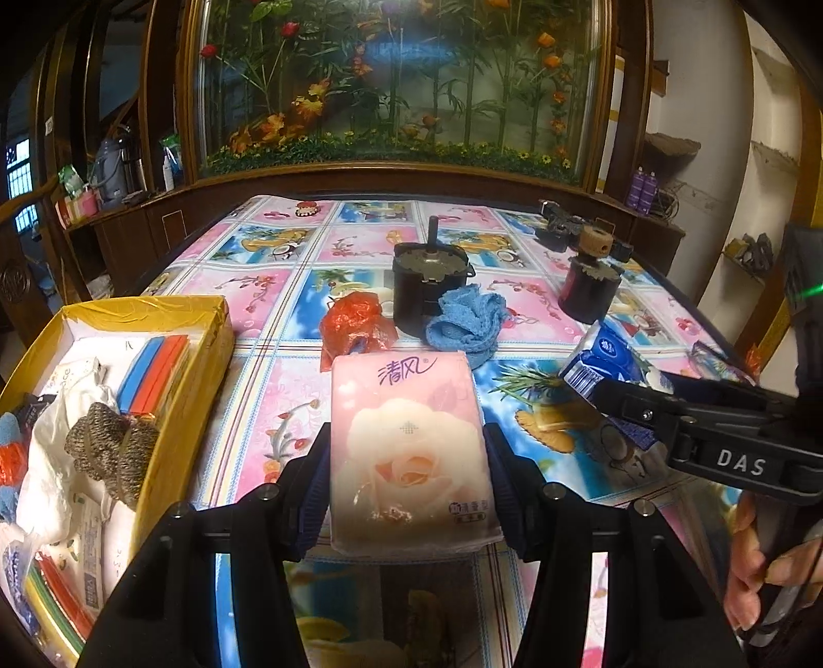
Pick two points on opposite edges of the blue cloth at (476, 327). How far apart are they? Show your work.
Physical span ≈ 4.2 cm
Endpoints: (442, 311), (496, 336)
Apparent span = sqrt((496 - 442)^2 + (336 - 311)^2) = 60 px
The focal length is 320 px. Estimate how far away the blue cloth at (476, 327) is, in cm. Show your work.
Depth = focal length * physical span / apparent span = 320 * 4.2 / 60 = 22.4 cm
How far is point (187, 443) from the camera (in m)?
0.145
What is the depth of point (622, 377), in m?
0.148
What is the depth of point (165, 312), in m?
0.216
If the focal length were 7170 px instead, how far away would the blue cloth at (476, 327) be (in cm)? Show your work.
Depth = focal length * physical span / apparent span = 7170 * 4.2 / 60 = 501.9 cm
